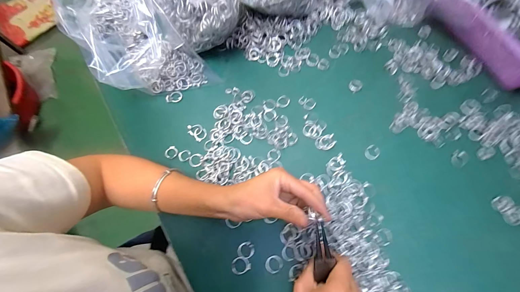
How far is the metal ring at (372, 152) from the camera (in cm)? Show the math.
Endpoints: (372, 144), (372, 160)
Physical span ≈ 2.6 cm
Span in the image = 160 − 144 = 16 px
Focal length ≈ 240 px
Distance = focal length × physical span / span in the image = 240 × 2.6 / 16 = 39.0 cm
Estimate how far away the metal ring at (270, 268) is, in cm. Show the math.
Endpoints: (273, 255), (273, 274)
Physical span ≈ 2.6 cm
Span in the image = 274 − 255 = 19 px
Distance = focal length × physical span / span in the image = 240 × 2.6 / 19 = 32.8 cm
